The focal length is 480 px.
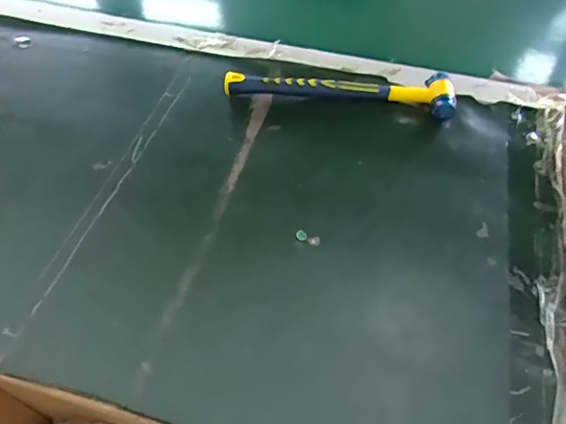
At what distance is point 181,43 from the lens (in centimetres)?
58.8

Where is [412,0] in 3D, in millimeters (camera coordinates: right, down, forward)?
(409, -668, 1531)

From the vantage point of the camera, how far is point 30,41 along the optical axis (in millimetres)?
602

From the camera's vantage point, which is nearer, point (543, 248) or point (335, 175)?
point (543, 248)

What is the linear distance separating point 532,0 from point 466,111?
820 mm

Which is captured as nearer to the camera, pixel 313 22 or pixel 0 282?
pixel 0 282

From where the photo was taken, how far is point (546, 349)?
367 mm

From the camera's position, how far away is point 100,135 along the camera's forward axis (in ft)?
1.624

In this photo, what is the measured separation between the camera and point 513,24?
49.11 inches

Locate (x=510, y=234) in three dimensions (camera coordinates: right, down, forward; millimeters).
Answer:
(203, 20, 431)

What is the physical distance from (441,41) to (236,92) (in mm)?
1222

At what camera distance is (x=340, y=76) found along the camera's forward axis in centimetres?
52.7

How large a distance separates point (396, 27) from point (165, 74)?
4.219 ft

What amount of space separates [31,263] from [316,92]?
32.2cm

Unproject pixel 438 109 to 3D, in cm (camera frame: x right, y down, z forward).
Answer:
(16.1, -10.7, 50.3)

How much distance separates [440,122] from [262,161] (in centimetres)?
18.9

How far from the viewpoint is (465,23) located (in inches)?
55.62

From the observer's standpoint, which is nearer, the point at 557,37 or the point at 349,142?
the point at 349,142

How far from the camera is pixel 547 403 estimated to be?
347 mm

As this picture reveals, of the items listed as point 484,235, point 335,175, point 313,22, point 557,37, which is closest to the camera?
point 484,235

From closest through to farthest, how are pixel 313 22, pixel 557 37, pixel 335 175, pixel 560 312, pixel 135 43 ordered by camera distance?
pixel 560 312 < pixel 335 175 < pixel 135 43 < pixel 557 37 < pixel 313 22

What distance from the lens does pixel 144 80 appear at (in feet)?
1.812
